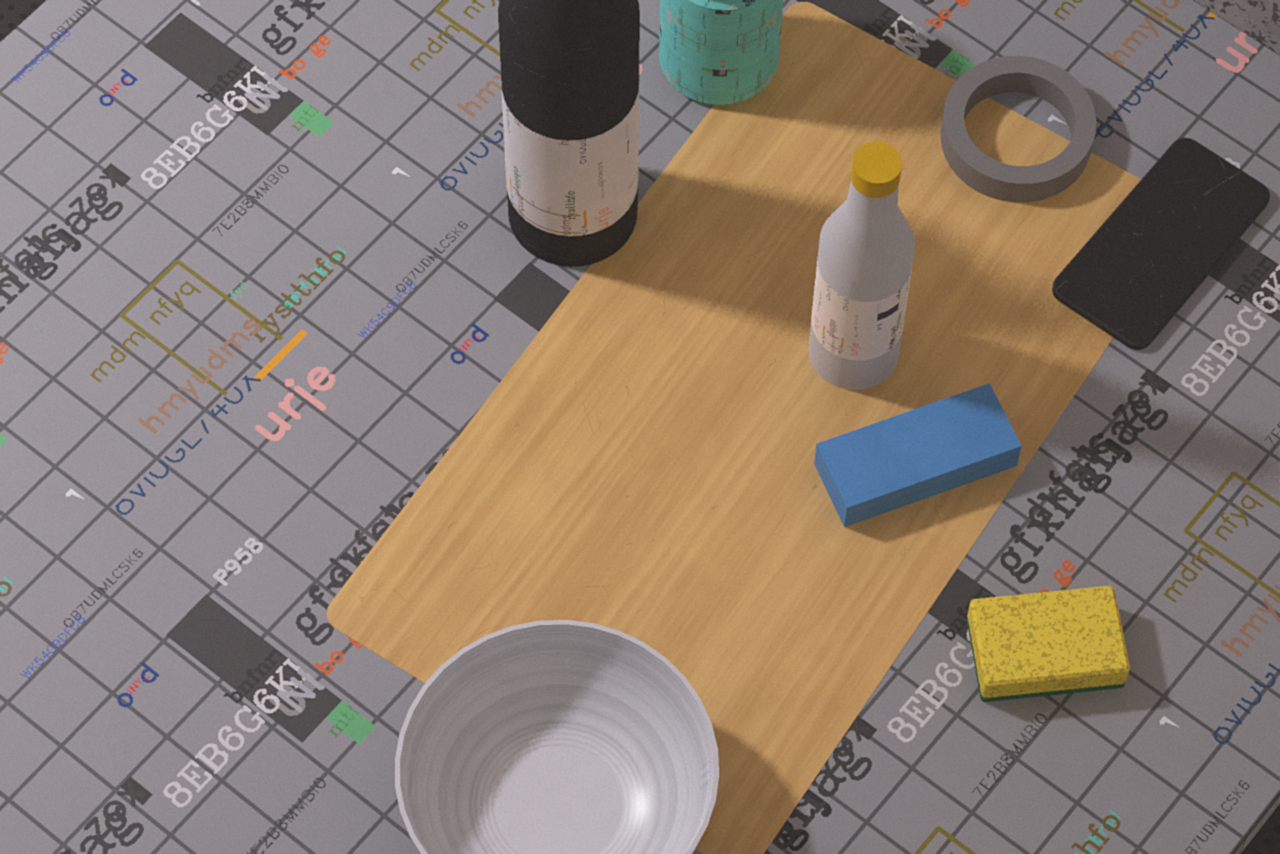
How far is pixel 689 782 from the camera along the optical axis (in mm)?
2093

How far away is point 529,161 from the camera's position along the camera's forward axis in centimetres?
220.1

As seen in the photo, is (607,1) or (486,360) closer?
(607,1)

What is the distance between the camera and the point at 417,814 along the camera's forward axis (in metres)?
2.072

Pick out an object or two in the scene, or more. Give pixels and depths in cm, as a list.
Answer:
- bottle [863,276]: 213.2 cm
- sponge [1047,643]: 214.0 cm

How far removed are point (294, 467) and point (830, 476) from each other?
0.348 metres

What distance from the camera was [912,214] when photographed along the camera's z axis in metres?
2.321

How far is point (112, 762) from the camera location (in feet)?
6.984

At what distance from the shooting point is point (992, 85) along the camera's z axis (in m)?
2.355

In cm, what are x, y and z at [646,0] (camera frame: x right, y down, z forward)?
(0.5, -29.9, 240.4)

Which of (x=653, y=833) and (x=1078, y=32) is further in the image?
(x=1078, y=32)

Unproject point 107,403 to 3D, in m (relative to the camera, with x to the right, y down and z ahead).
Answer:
(-0.350, -0.015, 2.249)

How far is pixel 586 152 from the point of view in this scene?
85.74 inches

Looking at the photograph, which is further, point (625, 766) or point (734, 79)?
point (734, 79)

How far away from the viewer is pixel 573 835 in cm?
210.3

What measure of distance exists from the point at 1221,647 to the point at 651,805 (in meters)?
0.379

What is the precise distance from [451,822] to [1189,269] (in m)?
0.627

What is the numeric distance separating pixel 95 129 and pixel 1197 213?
0.753 meters
